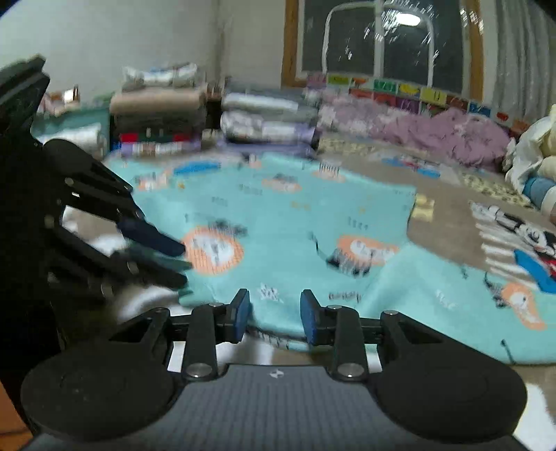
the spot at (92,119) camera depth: 102 cm.
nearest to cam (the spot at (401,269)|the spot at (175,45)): The spot at (401,269).
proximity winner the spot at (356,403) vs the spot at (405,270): The spot at (356,403).
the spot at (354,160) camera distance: 65 cm.
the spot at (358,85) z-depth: 156 cm.
